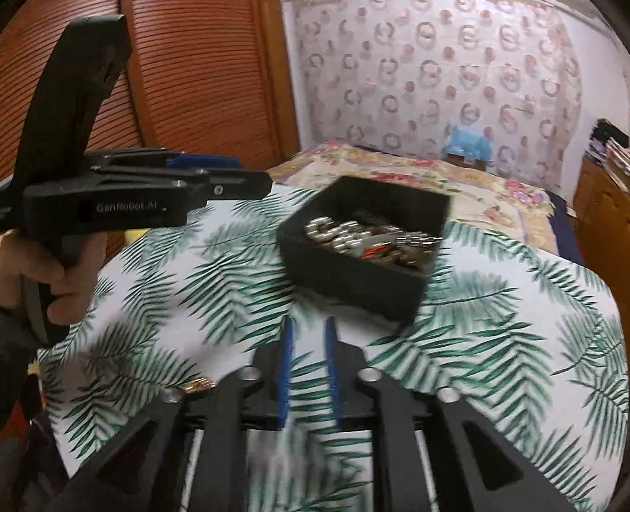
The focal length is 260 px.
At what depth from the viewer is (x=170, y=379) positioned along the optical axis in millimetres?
169

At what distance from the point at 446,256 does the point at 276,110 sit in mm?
1336

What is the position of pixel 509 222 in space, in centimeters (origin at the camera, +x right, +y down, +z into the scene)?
(73.7, -13.1, 75.9)

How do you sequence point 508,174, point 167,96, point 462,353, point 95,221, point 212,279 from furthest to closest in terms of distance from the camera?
point 508,174, point 167,96, point 212,279, point 462,353, point 95,221

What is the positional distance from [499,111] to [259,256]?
200.5cm

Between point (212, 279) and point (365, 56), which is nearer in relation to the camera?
point (212, 279)

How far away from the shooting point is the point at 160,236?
1.150 feet

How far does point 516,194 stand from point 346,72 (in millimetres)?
1591

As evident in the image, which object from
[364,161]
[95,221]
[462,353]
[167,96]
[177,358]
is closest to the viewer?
[95,221]

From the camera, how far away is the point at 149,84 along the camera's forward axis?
63.6 cm

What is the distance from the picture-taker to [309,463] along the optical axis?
4.66 inches

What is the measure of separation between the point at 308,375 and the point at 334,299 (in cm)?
7.3

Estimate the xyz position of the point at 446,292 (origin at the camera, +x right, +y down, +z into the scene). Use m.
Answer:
(0.119, 0.033, 0.208)

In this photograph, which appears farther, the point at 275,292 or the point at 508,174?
the point at 508,174

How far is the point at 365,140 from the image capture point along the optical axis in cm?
201.6

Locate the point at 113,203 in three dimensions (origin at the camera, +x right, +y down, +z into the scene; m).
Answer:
(-0.079, -0.021, 0.077)

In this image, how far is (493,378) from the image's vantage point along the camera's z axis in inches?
5.43

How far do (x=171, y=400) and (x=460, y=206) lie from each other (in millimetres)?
1041

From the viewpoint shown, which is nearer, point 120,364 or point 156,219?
point 156,219

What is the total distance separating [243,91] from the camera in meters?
1.031

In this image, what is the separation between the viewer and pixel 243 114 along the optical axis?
1088mm

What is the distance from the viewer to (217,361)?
0.598ft

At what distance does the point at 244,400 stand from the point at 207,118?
3.826ft
